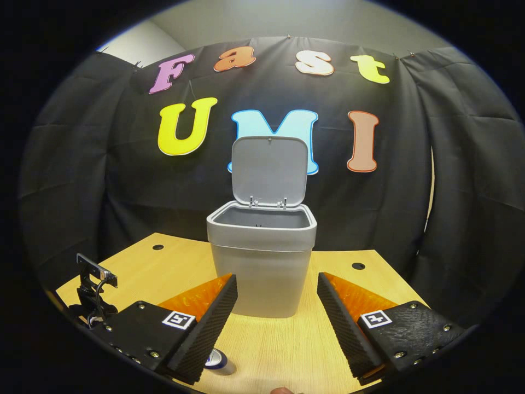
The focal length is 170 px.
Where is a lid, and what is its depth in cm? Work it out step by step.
Position in the image: (269, 157)
Endpoints: (232, 169), (306, 172)
Span in pixels = √((306 - 232)² + (172 - 169)²) = 74 px
True span ≈ 19.0 cm
Distance = focal length × true span / span in pixels = 170 × 19.0 / 74 = 43.6 cm
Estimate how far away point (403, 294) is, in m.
0.362
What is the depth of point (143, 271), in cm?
39.8
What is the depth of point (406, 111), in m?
0.547
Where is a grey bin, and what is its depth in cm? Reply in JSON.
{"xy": [255, 256], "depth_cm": 27.8}
